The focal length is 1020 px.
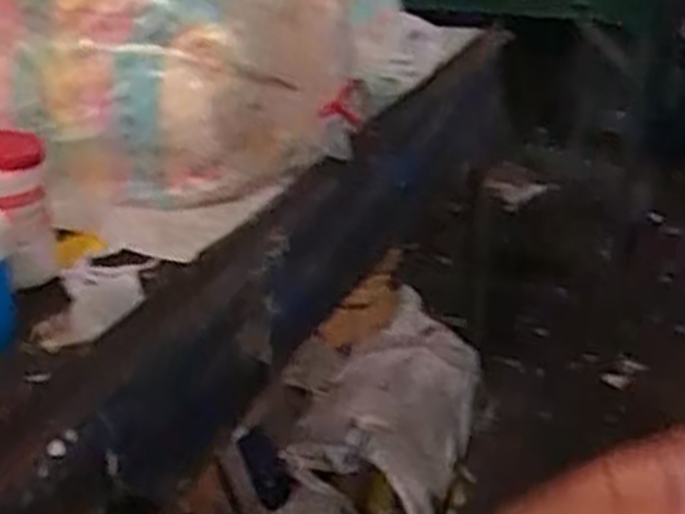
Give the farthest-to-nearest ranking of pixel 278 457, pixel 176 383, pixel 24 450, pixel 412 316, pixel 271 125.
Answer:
1. pixel 412 316
2. pixel 278 457
3. pixel 271 125
4. pixel 176 383
5. pixel 24 450

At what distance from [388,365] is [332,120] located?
94.7 centimetres

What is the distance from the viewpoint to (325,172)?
149.0 cm

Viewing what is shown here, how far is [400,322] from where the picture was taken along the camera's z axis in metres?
2.50

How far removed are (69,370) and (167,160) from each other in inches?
13.31

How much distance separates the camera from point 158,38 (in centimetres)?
121.7

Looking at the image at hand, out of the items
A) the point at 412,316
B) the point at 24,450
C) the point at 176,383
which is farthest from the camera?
the point at 412,316

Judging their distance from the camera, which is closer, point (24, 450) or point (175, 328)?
point (24, 450)

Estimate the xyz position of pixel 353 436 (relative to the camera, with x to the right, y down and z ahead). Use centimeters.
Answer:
(2.4, 38.4, 219.9)

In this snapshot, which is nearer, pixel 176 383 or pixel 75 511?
pixel 75 511

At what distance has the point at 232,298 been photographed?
4.010 ft

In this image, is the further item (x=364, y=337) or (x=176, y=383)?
(x=364, y=337)

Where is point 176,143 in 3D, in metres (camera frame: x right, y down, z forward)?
(-0.205, -0.141, 1.256)

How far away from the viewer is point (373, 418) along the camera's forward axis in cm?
220.1

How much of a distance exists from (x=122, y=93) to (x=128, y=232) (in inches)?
7.01

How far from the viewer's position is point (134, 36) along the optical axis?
122.2cm

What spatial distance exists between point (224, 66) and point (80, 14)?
0.19 meters

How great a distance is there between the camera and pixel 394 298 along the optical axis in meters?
2.28

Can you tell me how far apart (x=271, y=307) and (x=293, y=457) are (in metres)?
0.83

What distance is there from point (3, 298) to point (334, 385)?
1276 mm

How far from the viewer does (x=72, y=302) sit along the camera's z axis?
3.812ft

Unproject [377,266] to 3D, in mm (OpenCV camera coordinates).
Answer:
(74, 20, 2157)

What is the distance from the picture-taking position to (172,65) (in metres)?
1.23
